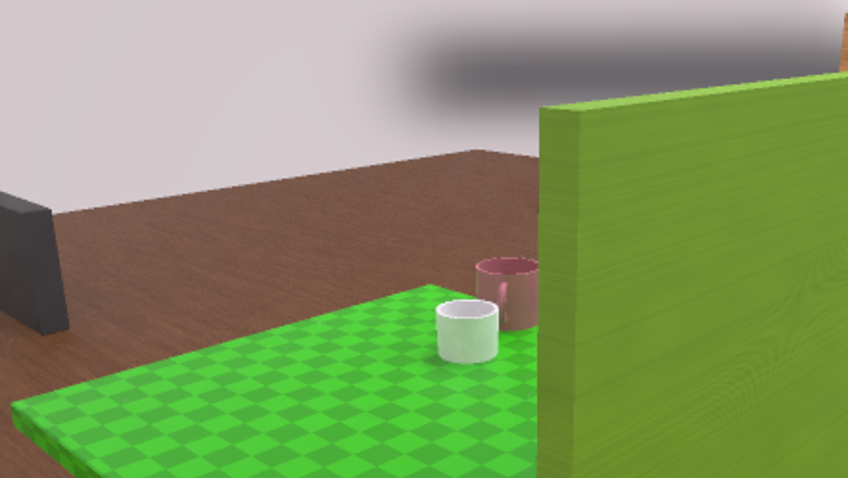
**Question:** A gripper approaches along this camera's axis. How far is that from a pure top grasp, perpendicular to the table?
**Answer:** 76 deg

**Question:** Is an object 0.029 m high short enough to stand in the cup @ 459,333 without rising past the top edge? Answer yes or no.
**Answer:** yes

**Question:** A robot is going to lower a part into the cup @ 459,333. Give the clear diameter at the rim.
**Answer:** 0.067 m

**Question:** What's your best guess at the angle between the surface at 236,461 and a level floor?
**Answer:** 0 deg

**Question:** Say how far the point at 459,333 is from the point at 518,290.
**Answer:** 0.139 m

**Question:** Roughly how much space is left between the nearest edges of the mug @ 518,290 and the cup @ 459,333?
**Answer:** 0.020 m

